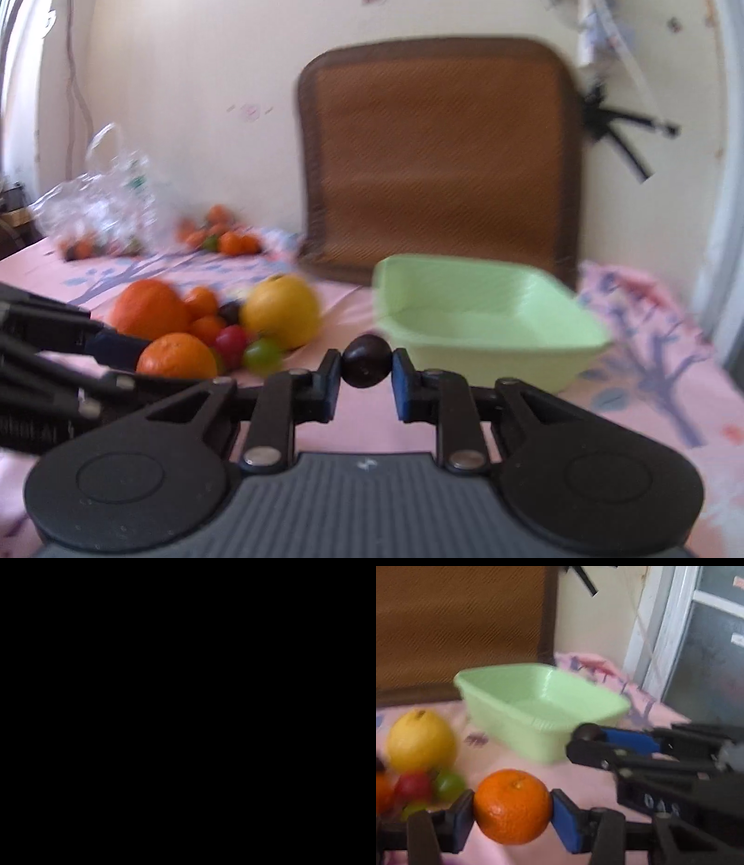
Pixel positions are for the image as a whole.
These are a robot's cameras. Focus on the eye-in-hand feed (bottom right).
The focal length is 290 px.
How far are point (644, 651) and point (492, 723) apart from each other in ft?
1.668

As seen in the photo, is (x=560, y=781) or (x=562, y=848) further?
(x=560, y=781)

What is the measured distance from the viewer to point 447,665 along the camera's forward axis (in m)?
0.443

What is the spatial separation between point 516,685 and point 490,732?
0.119m

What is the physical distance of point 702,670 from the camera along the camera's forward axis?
0.592 metres

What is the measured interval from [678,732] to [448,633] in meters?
0.368

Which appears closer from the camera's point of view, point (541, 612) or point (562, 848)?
point (562, 848)

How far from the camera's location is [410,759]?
0.207 meters

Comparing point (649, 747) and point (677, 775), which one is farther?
point (649, 747)

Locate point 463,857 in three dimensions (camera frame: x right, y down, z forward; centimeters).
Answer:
(-6.2, 9.5, 17.2)

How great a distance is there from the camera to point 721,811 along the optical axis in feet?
0.362

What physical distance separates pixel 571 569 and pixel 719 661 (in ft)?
1.166

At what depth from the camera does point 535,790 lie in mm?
131

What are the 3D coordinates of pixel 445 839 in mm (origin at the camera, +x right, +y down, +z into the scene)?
(-39, 44, 92)

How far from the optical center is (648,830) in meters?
0.095

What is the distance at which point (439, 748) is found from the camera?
21.8cm

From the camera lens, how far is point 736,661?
52.0 cm
